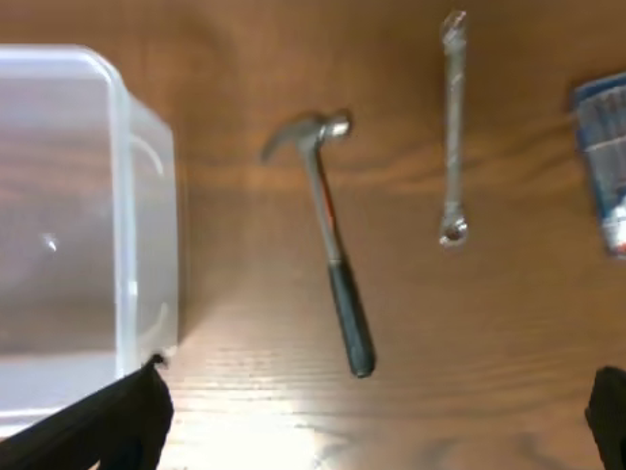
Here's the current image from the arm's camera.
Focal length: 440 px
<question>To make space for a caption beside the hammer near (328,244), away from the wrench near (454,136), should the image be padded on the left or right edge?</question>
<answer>left</answer>
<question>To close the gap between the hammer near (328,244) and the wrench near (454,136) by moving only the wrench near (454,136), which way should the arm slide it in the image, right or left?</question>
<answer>left</answer>
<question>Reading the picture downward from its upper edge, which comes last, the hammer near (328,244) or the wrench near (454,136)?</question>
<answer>the hammer</answer>
